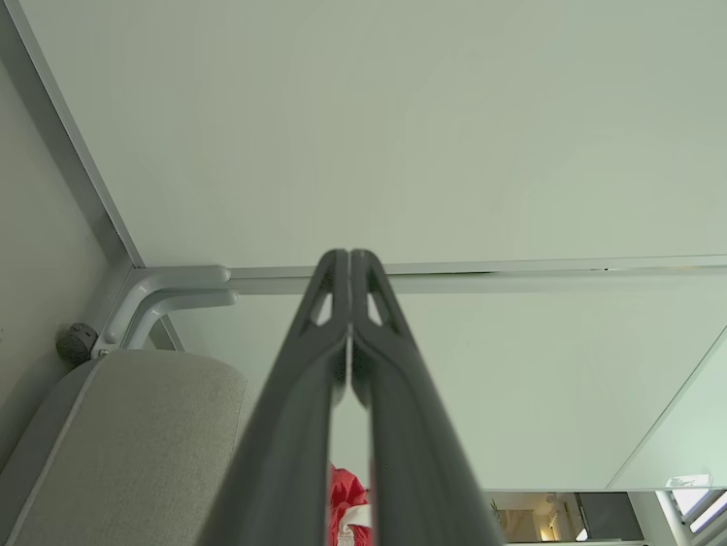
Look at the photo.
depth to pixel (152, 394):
632mm
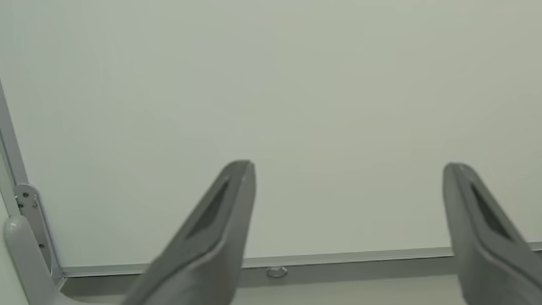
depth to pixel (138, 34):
654mm
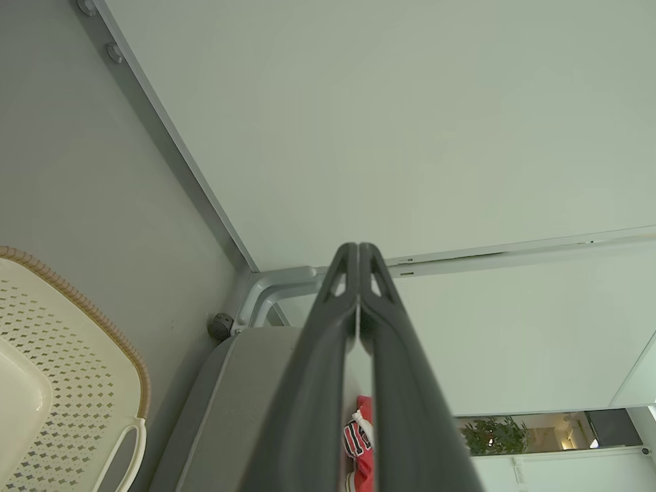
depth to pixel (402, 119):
609mm
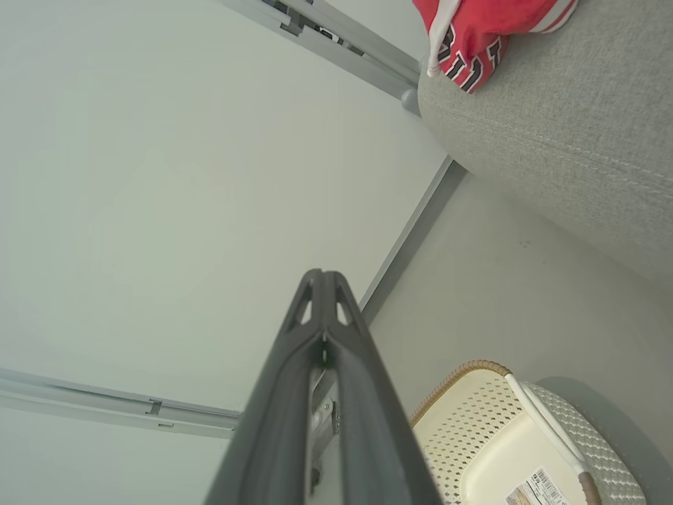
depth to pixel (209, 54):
584mm
